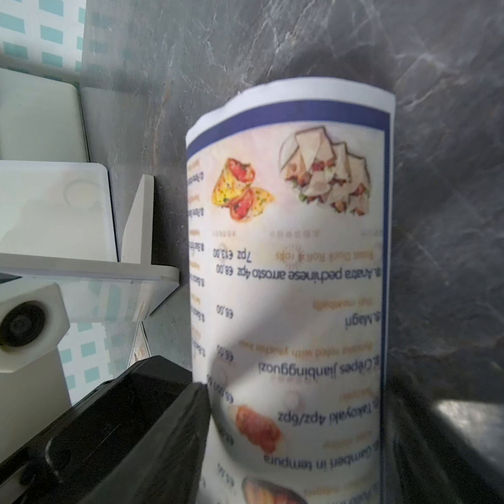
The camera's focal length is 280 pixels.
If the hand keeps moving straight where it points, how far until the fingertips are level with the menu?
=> about 1.4 centimetres
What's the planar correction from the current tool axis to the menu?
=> 0.1 centimetres to the left; 7.3 centimetres up
